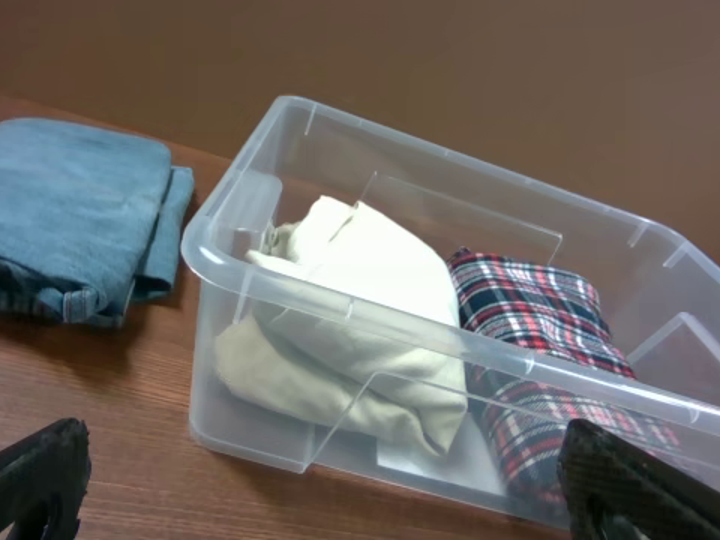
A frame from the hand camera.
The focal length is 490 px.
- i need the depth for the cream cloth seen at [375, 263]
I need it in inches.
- 13.8 in
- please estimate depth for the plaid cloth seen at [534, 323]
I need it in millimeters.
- 362 mm
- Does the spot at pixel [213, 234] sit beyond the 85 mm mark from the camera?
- yes
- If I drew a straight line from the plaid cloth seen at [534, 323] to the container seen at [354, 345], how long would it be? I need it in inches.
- 7.8 in
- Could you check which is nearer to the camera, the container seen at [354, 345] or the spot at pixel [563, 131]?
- the container seen at [354, 345]
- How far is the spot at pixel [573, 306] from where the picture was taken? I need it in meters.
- 0.413 m
